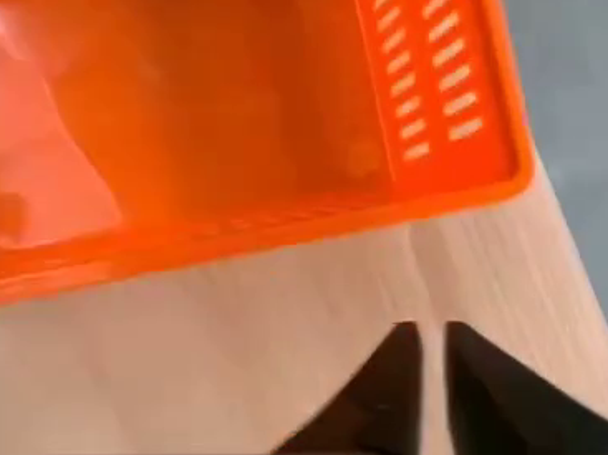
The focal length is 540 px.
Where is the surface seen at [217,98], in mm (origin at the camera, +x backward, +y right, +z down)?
(-172, -25, -39)

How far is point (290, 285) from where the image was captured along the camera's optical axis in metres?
0.166

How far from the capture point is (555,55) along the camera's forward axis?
1.191 metres

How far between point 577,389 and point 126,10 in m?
0.191

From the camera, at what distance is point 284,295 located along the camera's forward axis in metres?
0.166

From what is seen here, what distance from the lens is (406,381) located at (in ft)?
0.247

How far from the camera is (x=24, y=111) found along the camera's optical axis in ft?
0.549

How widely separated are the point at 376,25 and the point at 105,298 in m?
0.117

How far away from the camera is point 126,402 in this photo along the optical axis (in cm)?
15.8

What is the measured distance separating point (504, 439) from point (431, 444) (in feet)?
0.369

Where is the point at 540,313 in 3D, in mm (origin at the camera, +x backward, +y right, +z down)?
(-178, 83, 30)

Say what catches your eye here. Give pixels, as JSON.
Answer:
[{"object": "narrow slit", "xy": [423, 366]}]

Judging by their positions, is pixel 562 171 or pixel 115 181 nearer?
pixel 115 181

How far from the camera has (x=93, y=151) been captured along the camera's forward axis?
16.8 centimetres

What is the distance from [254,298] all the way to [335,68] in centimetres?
7.8

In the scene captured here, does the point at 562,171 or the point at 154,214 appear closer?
the point at 154,214

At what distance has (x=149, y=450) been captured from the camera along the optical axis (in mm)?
158
